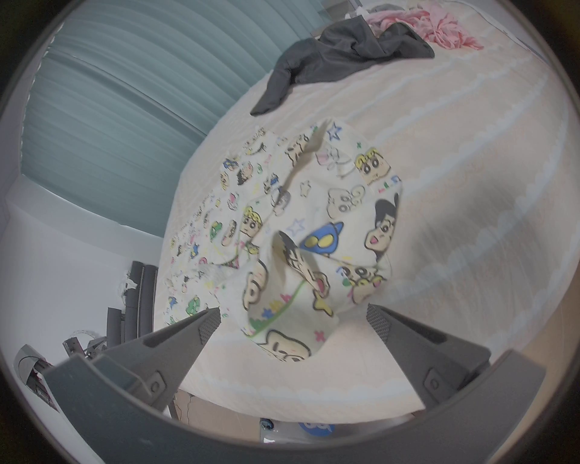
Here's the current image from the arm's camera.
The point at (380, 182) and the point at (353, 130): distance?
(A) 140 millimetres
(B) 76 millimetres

(B) 76 millimetres

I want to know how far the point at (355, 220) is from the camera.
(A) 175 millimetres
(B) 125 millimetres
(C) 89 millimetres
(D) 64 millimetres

(B) 125 millimetres

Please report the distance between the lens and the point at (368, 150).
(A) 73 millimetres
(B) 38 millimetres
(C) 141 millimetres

(C) 141 millimetres

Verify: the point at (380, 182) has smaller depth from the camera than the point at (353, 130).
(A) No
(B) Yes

(B) Yes

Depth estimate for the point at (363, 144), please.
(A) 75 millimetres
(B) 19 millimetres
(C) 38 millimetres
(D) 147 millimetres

(D) 147 millimetres

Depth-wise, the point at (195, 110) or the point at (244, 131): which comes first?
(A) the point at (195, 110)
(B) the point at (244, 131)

(B) the point at (244, 131)

